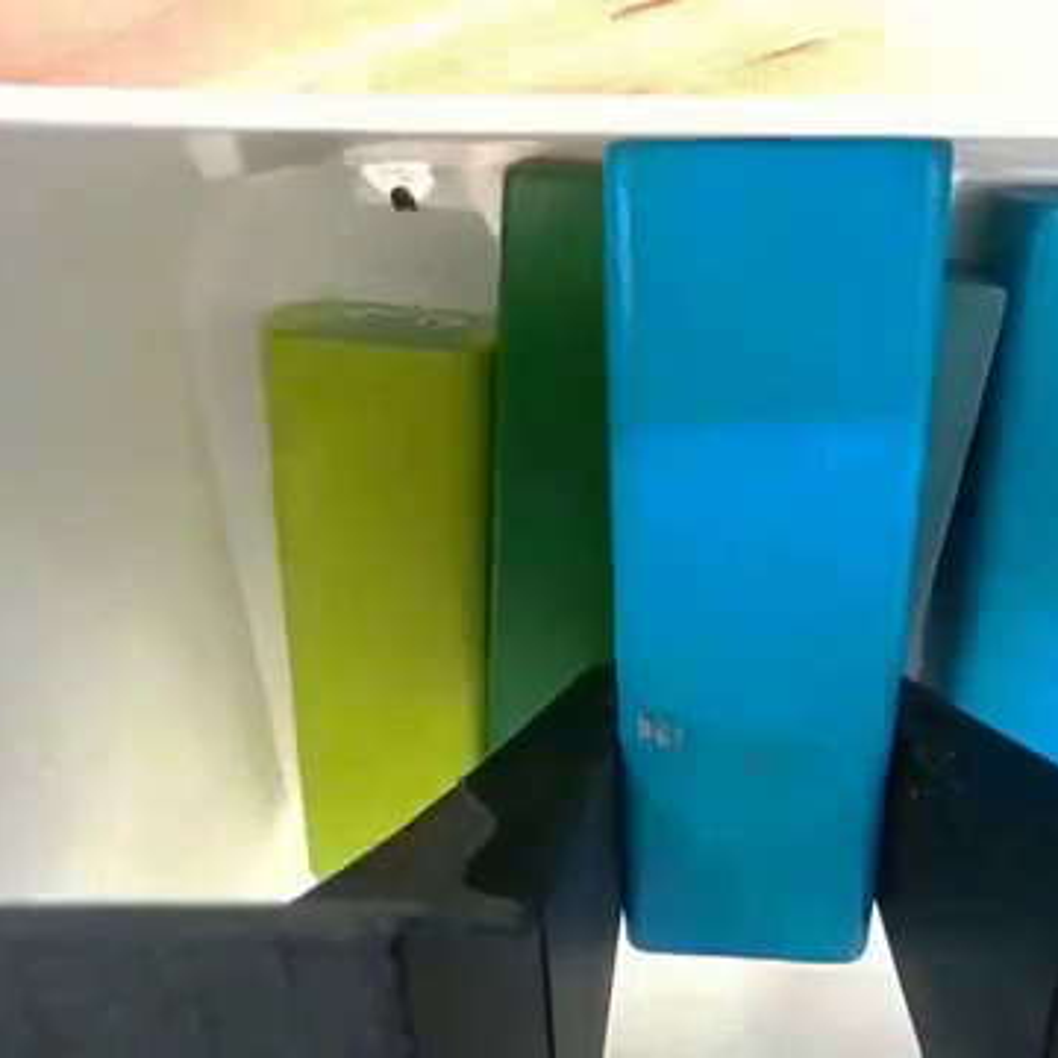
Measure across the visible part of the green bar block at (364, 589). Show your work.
Real size: about 2.4 cm
Edges: (283, 589), (483, 589)
Apparent size = 483 - 283 = 200 px
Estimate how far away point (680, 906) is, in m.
0.09
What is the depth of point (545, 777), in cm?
7.7
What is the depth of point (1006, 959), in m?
0.07
